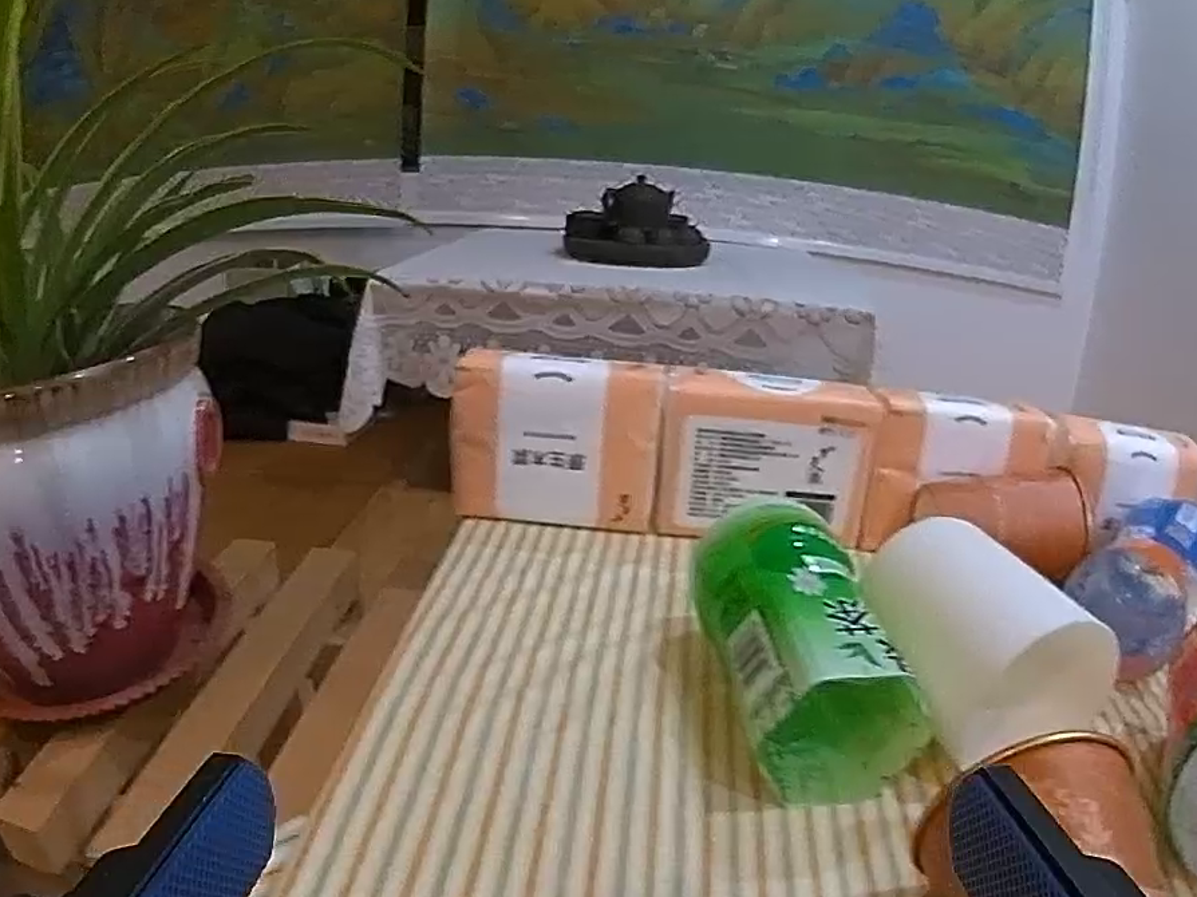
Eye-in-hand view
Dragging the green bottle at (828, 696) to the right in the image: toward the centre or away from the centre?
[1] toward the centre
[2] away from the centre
2
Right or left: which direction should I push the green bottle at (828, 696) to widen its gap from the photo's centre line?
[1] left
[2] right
2
